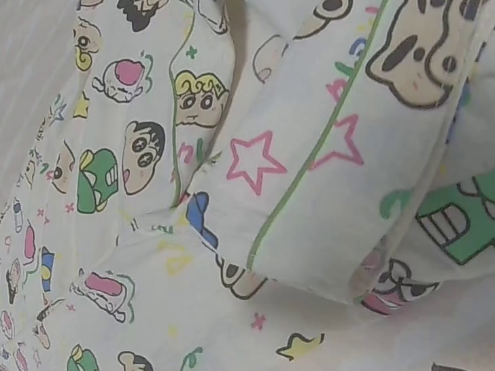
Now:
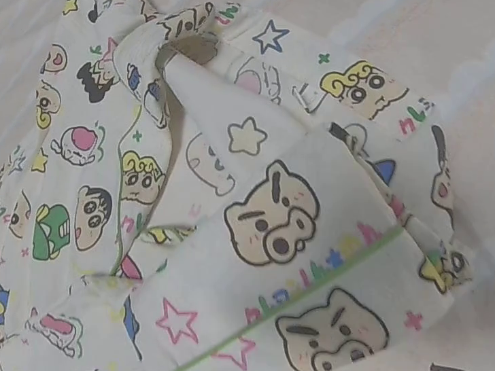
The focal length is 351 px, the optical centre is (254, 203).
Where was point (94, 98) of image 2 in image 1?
[139, 26]
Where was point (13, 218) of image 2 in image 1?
[56, 173]
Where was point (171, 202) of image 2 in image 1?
[237, 118]
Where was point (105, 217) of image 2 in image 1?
[157, 153]
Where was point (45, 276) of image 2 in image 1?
[91, 231]
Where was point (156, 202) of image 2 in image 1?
[220, 124]
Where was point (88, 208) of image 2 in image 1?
[137, 145]
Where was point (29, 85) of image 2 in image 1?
[67, 32]
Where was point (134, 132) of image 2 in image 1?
[188, 48]
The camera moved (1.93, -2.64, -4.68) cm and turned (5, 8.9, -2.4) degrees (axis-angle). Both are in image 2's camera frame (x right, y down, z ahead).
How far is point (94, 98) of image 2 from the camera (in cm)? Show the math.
Same point in image 1: (139, 26)
Lens distortion: too large to triangulate
Depth by eye: about 28.9 cm
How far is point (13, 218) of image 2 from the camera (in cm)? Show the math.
Same point in image 1: (56, 173)
Lens distortion: too large to triangulate
Depth by eye: about 30.6 cm
